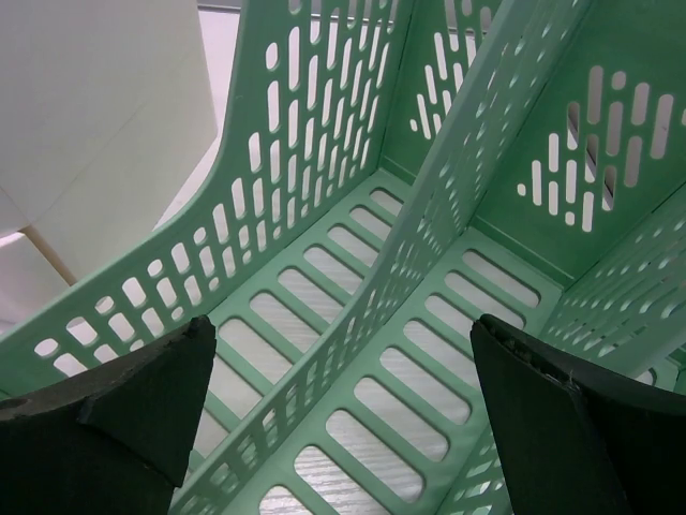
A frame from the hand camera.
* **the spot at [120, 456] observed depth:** 8.7 cm
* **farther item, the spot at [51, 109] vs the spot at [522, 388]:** the spot at [51, 109]
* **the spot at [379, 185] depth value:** 31.3 cm
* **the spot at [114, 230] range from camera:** 23.9 cm
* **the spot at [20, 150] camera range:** 16.8 cm
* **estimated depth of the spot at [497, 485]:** 16.8 cm
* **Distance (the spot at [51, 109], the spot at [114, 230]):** 7.8 cm
